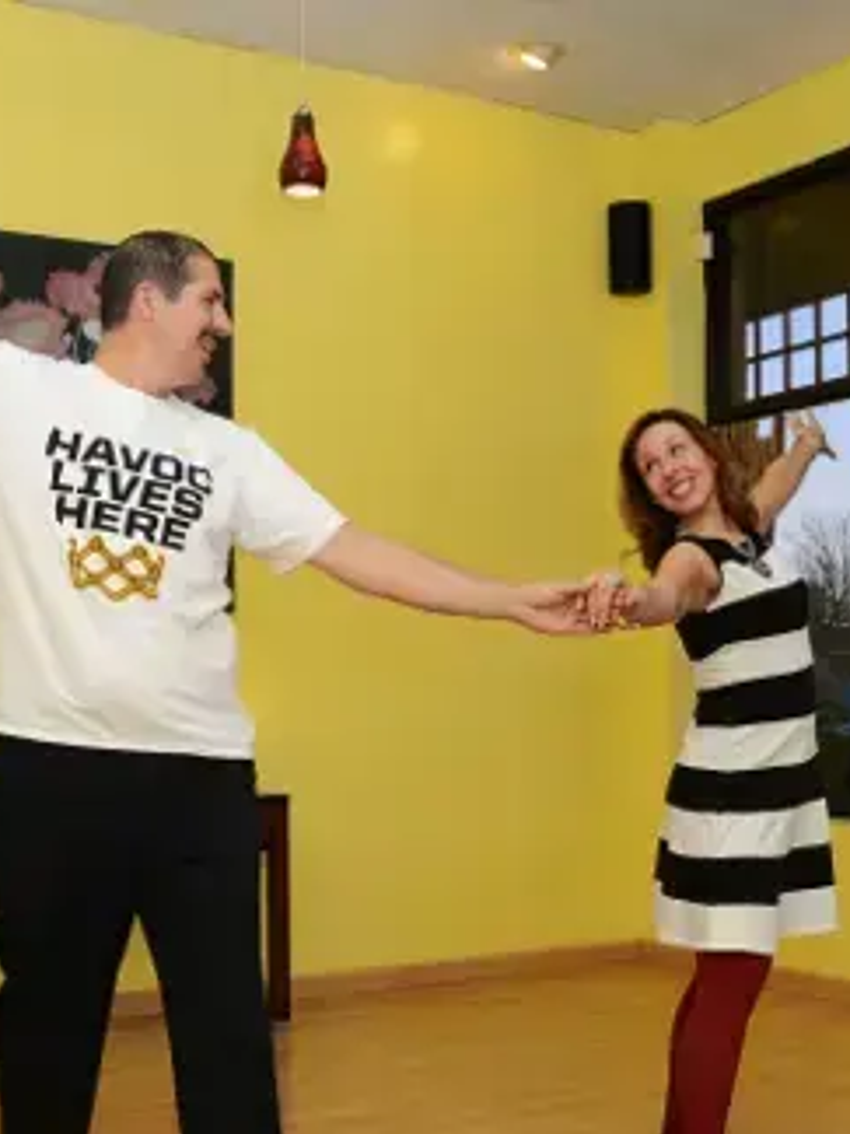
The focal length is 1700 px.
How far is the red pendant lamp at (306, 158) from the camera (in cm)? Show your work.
Edges: (305, 104), (305, 200)
Actual size ~ 26.2 cm
Size in the image = 200 - 104 = 96 px
Depth = focal length * actual size / size in the image = 1700 * 26.2 / 96 = 464.0 cm
